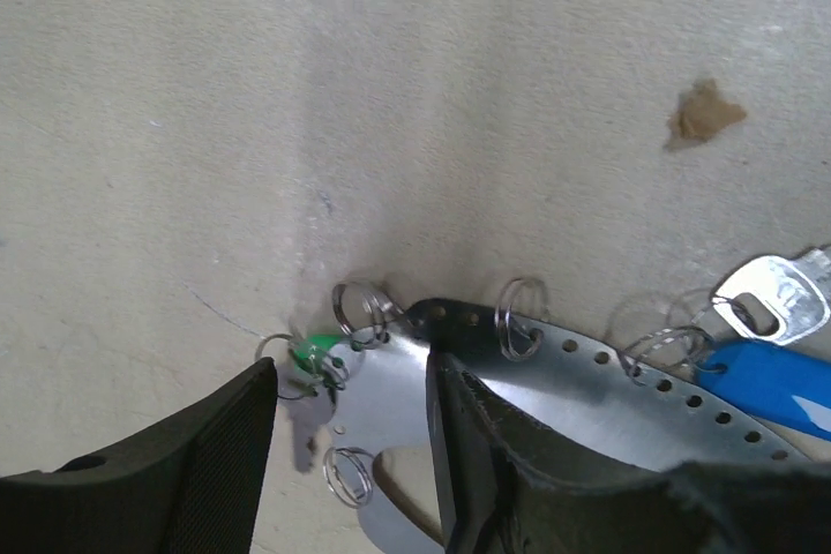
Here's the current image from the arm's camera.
Prompt: If the camera rolled a full turn around its lens axis, which side of the image would the silvery dimpled key near (x=793, y=285) be on, left or right? Answer in JSON.
Response: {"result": "right"}

Prompt: The silvery dimpled key near (x=793, y=285) lands on which side, right or left, if the image is flipped side-to-side? Answer in JSON.
Response: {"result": "left"}

Prompt: In a 1x2 grid whose cells are indexed by increasing x, which cell contains the blue-tagged key near (x=786, y=387), column 0 or column 1? Answer in JSON.
Response: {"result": "column 1"}

